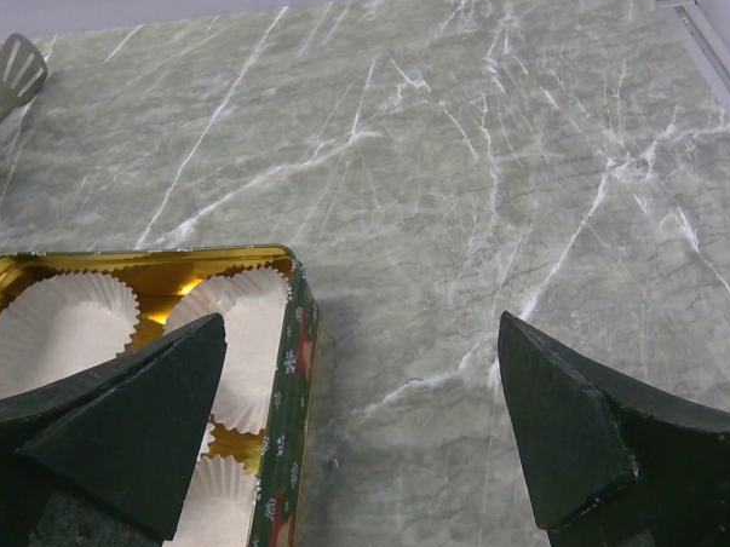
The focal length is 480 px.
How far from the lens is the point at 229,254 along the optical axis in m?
0.243

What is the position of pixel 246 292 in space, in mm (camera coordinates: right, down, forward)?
(-64, 10, 259)

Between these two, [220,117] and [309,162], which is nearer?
[309,162]

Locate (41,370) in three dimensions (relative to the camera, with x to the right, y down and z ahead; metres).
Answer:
(-0.169, 0.051, 0.251)

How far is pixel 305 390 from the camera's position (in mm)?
231

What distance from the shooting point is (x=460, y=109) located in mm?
348

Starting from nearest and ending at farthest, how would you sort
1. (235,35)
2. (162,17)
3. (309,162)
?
(309,162)
(235,35)
(162,17)

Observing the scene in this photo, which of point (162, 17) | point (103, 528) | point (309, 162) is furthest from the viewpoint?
point (162, 17)

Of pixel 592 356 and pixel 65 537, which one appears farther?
pixel 592 356

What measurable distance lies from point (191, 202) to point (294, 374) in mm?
177

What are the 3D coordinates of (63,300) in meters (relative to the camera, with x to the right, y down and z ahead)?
(-0.169, 0.015, 0.269)

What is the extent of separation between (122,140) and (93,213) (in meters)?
0.075

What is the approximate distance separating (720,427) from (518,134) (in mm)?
294

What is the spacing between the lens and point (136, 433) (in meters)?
0.097

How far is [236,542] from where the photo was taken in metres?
0.205

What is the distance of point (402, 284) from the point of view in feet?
0.897

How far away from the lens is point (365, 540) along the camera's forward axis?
206 mm

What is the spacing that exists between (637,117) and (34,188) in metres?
0.443

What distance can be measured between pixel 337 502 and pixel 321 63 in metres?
0.338

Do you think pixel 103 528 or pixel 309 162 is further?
pixel 309 162

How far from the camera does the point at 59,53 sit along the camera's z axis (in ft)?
1.529

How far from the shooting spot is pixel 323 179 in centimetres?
32.7

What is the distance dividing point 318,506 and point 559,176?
0.784 feet
